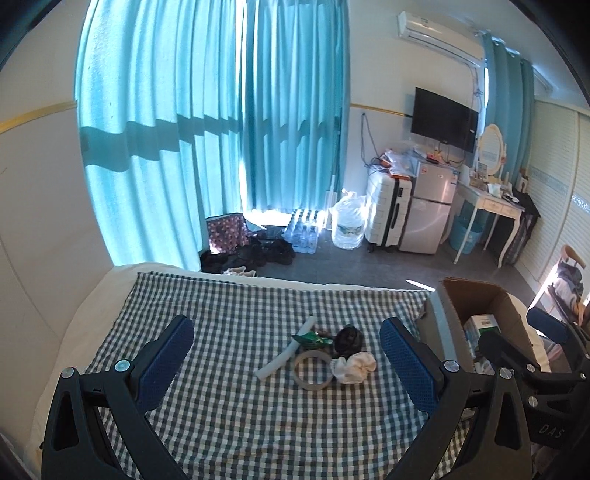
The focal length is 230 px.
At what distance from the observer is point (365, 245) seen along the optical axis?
186.9 centimetres

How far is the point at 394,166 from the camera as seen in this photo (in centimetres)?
146.7

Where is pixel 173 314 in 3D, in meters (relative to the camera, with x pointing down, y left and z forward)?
(0.150, 0.275, 0.495)

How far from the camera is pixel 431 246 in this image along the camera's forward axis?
67.59 inches

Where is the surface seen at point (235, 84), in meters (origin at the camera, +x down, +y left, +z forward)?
(-1.394, 0.416, 1.466)

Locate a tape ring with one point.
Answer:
[312, 370]

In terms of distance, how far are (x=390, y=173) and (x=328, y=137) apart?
65.3 centimetres

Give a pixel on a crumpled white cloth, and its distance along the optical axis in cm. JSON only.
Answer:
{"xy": [354, 366], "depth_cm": 36.5}

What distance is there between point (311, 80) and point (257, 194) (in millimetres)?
1203

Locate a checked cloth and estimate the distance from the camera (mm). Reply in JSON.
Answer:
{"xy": [229, 414], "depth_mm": 327}

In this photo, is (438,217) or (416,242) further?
(416,242)

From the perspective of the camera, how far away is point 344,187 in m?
1.946

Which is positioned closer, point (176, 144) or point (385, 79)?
point (176, 144)

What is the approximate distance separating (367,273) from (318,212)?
2.357 feet

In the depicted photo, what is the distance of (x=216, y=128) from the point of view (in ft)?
4.562

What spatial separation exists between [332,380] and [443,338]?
231mm

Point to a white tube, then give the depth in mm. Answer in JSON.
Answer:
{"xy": [286, 353], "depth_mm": 426}

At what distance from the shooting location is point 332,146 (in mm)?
1813

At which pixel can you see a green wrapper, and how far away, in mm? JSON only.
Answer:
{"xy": [310, 339], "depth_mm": 419}

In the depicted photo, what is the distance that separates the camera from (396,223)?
1.641 m

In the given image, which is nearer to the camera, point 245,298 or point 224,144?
point 245,298

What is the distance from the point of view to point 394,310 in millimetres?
517
